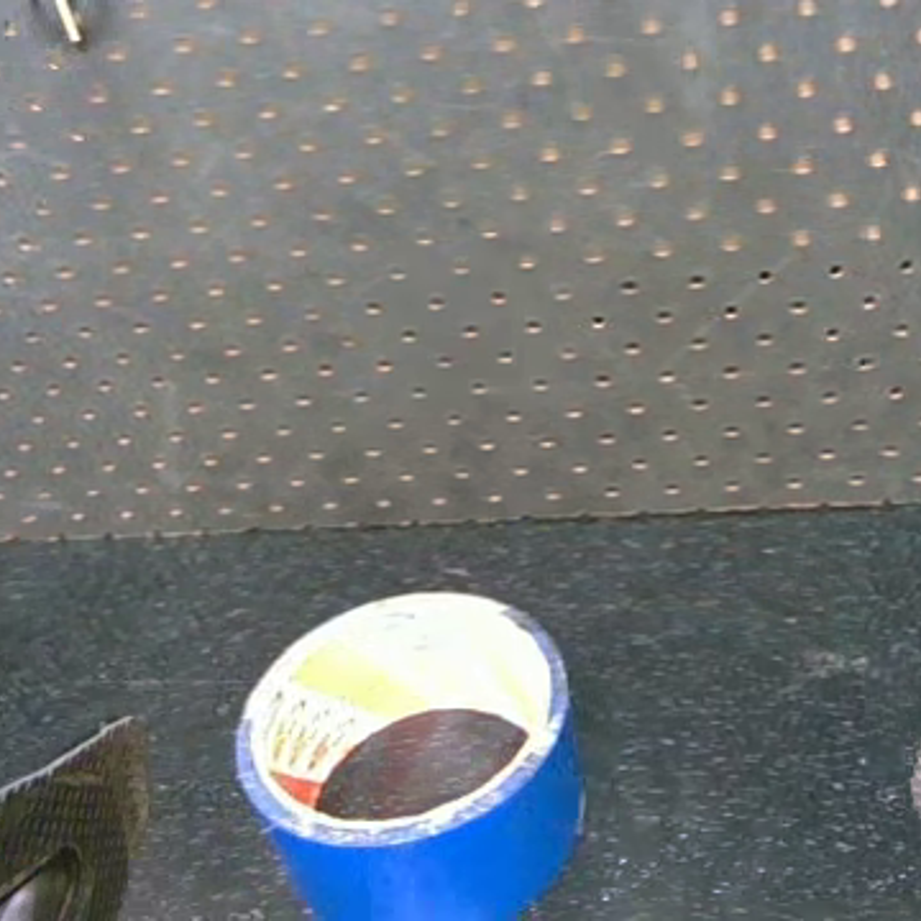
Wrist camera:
forward reach from fingertips to the pegboard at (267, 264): 25.7 centimetres.
the blue tape roll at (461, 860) left/right of gripper: Left.
the blue tape roll vertical alignment error from the tool axis, hand camera: 10.8 centimetres down.
